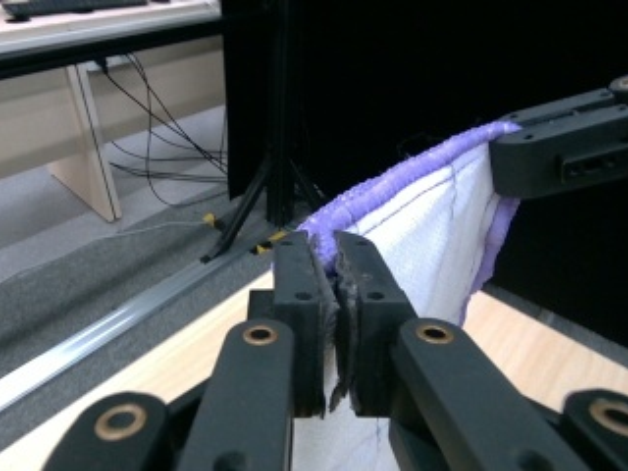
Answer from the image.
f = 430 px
**In this image, which is closer: the spot at pixel 157,297 or the spot at pixel 132,154?**
spot at pixel 157,297

**If I'm looking through this camera, how far away is the purple hem at 381,193? In cm, please. Digits only.**
12.9

**The spot at pixel 538,157 farther than the spot at pixel 309,405 by? In cm, please. Digits only.**
6.2

**which is nearer, the spot at pixel 291,275 or the spot at pixel 277,136**
spot at pixel 291,275

**From this vantage point, how far off is the spot at pixel 250,238? In cm, please. Digits only.**
160.7

**Not the pixel distance, the real one: how far is the purple hem at 381,193 from the spot at pixel 157,297? In cm, please. Digits only.**
132.6

